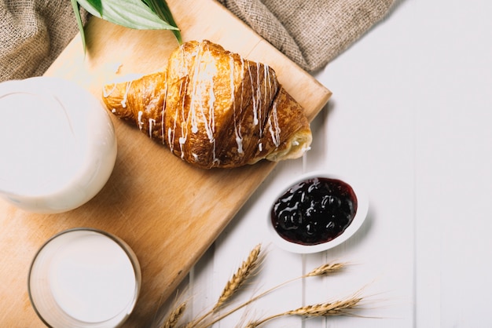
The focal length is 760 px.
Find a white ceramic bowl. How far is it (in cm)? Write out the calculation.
Location: (337, 239)
Edge pixels: (272, 236), (367, 196)
Apparent size = sqrt((367 - 272)^2 + (236 - 196)^2) = 103 px
Real size ≈ 7.4 cm
Distance = focal length * real size / apparent size = 760 * 7.4 / 103 = 54.6 cm
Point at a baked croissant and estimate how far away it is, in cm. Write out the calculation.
Location: (213, 109)
Edge pixels: (104, 85), (309, 129)
Apparent size = sqrt((309 - 104)^2 + (129 - 85)^2) = 210 px
Real size ≈ 14.3 cm
Distance = focal length * real size / apparent size = 760 * 14.3 / 210 = 51.8 cm
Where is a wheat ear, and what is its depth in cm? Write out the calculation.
Location: (316, 311)
Edge pixels: (246, 325), (361, 300)
Apparent size = sqrt((361 - 246)^2 + (325 - 300)^2) = 118 px
Real size ≈ 8.5 cm
Distance = focal length * real size / apparent size = 760 * 8.5 / 118 = 54.7 cm
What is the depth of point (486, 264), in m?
0.566
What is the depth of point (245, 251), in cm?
57.0
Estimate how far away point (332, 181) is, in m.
0.543
